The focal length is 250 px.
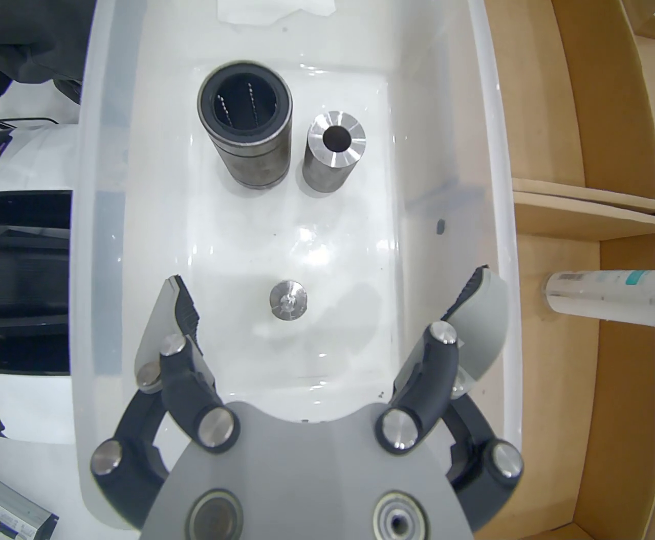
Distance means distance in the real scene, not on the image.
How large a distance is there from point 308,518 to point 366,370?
0.572 feet

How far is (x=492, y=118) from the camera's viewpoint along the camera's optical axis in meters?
0.12

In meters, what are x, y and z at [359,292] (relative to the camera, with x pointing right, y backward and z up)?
(0.033, -0.208, -0.028)

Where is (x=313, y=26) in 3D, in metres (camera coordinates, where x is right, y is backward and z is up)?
(-0.005, -0.172, 0.173)

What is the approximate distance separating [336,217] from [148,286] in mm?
157

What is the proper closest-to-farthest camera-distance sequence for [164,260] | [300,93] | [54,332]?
[164,260] < [300,93] < [54,332]

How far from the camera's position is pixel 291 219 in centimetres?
20.3

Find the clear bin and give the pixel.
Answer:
(490,154)

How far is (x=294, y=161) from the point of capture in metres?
0.20

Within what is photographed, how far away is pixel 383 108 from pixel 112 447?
0.884 feet

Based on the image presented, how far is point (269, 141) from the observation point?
134 mm

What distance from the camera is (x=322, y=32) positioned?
0.18 m

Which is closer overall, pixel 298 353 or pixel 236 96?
pixel 236 96

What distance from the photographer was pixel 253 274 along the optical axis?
0.20 metres

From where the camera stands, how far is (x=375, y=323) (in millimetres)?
209

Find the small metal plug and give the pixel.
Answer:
(289,301)

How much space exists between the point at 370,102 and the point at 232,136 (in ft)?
0.48

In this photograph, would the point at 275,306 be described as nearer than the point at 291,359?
Yes

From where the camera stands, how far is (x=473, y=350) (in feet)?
0.27
